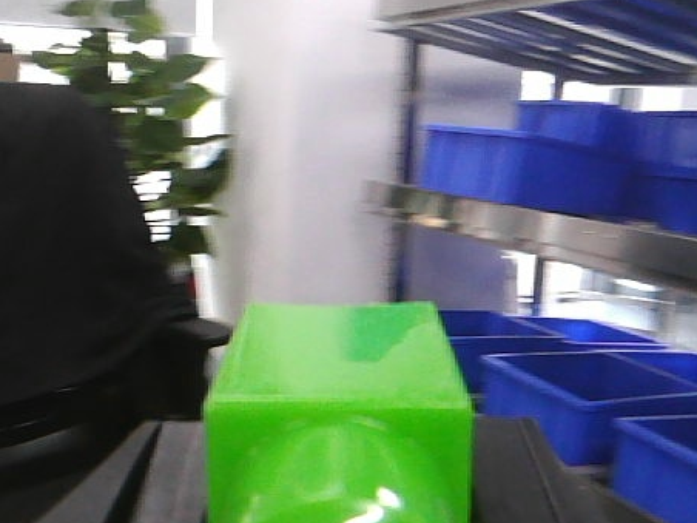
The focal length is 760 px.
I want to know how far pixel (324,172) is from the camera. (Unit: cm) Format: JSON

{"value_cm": 243.5}

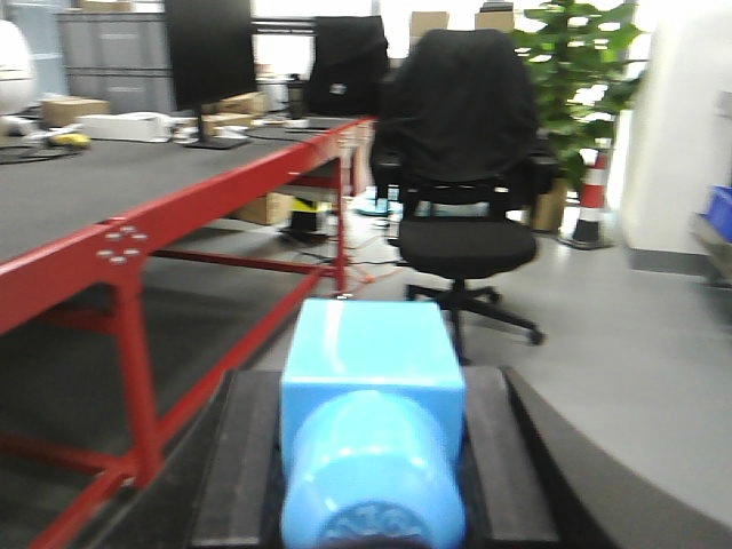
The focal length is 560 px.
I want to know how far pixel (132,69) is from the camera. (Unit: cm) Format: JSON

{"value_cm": 239.6}

